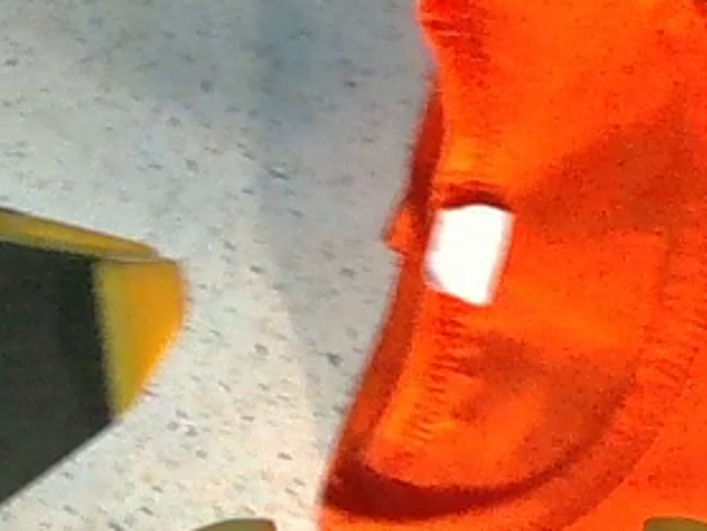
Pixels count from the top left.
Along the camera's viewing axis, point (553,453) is 25.4 centimeters out.
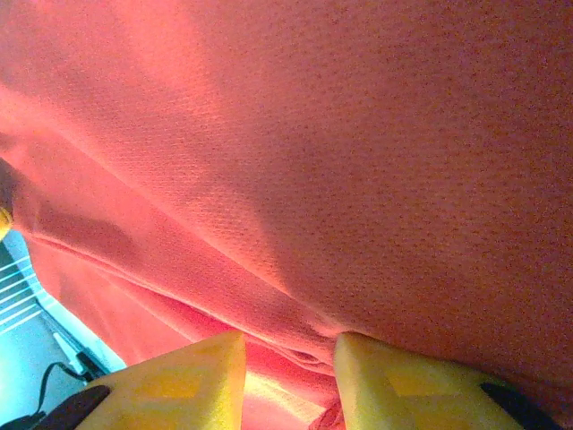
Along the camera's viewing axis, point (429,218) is 6.7 centimeters out.
